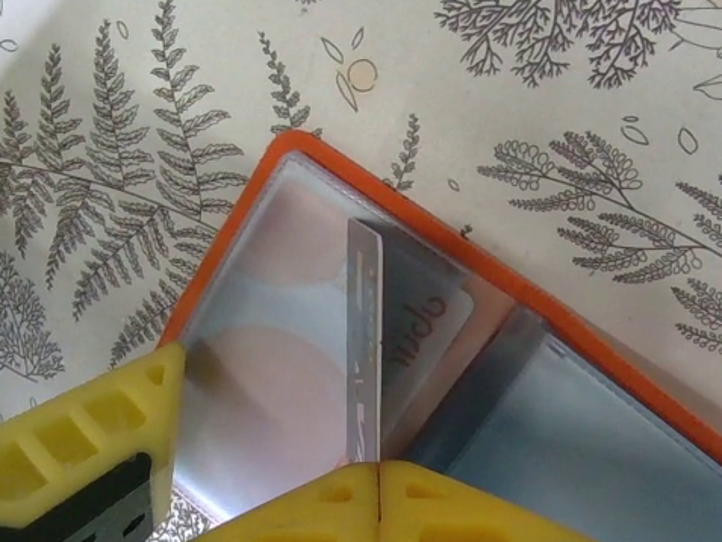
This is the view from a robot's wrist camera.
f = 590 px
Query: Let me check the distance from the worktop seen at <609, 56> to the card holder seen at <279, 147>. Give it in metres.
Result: 0.078 metres
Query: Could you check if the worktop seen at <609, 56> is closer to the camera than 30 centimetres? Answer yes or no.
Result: yes
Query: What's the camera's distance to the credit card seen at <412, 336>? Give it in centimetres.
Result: 14.1 centimetres
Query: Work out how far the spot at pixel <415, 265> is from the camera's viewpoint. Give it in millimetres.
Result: 138 millimetres
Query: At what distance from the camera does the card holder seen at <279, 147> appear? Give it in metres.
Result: 0.147 metres
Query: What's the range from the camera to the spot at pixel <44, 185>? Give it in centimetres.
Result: 17.1 centimetres
